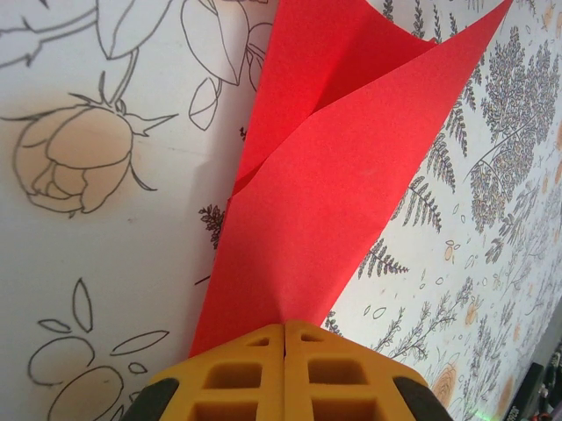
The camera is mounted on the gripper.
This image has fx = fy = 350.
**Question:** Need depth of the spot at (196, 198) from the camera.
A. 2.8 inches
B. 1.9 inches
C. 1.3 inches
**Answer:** A

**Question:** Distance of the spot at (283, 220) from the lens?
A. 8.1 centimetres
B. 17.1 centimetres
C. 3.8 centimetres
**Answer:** A

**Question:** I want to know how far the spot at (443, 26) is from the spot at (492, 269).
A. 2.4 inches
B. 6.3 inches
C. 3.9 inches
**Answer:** B

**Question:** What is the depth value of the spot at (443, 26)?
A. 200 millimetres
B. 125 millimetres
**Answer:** B

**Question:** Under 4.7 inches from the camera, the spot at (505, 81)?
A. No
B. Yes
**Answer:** A

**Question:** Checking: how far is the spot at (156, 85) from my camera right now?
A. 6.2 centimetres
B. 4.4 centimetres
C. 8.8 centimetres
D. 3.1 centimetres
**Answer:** A

